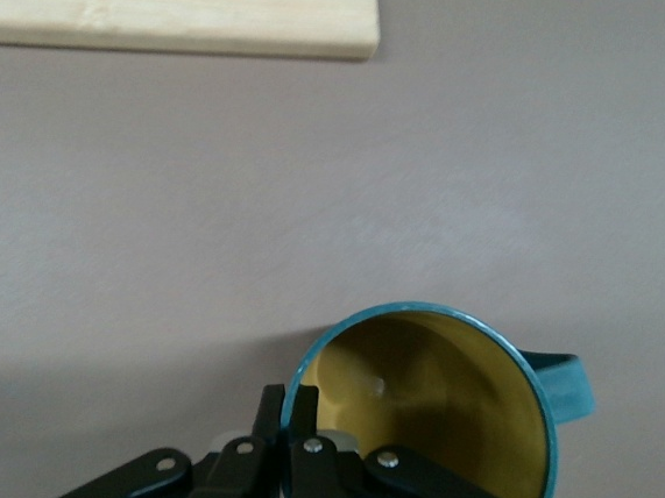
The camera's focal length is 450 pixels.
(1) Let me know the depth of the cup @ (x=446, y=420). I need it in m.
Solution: That's 0.200 meters.
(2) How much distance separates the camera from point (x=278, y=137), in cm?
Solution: Somewhere near 23.8 centimeters.
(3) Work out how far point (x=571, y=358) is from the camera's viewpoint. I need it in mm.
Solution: Looks like 187 millimeters.
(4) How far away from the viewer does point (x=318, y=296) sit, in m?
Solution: Approximately 0.232 meters.
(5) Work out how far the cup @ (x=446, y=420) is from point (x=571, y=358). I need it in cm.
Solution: Around 5.8 centimeters.
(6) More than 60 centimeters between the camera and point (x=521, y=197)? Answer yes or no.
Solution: No.
